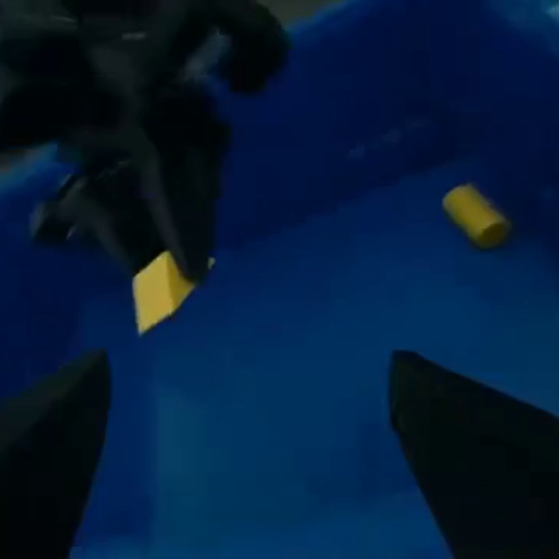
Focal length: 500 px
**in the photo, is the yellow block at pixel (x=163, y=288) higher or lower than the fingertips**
higher

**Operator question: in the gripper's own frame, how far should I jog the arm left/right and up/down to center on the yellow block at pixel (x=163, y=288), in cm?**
3.3 left; 2.9 down

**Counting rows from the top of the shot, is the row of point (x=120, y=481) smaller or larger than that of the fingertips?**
larger

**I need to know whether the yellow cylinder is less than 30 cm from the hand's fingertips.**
no

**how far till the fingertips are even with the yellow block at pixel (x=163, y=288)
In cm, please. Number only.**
13.1

